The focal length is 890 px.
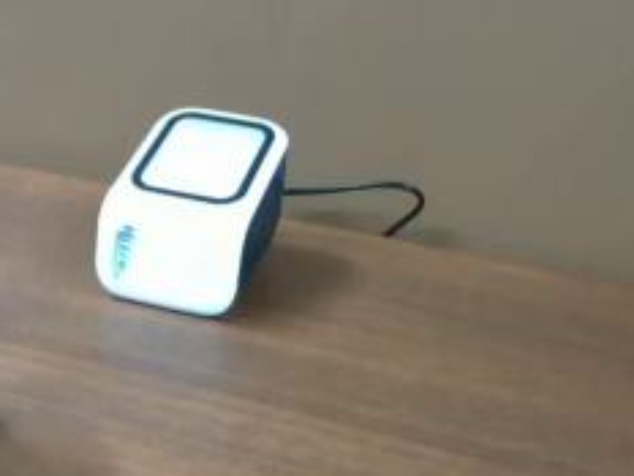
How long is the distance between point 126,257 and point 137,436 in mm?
135

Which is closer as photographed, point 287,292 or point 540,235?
point 287,292

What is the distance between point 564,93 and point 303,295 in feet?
0.743

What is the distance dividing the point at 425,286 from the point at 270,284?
10.3 centimetres

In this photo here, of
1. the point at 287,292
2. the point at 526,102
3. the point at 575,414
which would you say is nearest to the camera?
the point at 575,414

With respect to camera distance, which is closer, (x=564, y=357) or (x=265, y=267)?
(x=564, y=357)

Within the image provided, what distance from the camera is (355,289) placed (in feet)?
1.873

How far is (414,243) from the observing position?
0.669m

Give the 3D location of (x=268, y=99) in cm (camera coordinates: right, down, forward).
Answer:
(-3.6, -10.3, 66.0)

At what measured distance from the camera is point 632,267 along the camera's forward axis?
2.074 feet

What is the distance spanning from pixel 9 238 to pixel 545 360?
0.356 m

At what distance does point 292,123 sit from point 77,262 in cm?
19.2

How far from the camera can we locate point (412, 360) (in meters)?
0.499

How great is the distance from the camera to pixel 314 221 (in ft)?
2.243

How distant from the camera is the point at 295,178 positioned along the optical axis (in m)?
0.677

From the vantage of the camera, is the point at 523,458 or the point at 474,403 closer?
the point at 523,458

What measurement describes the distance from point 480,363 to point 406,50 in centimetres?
23.5

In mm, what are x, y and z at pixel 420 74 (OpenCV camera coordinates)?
(73, -115, 622)

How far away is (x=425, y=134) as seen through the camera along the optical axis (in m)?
0.637

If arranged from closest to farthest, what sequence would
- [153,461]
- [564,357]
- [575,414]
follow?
1. [153,461]
2. [575,414]
3. [564,357]

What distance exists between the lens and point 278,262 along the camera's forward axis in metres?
0.599

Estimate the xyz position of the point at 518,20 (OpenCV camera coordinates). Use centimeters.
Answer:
(13.5, -14.6, 59.0)

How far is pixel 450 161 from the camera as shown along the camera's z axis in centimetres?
64.0
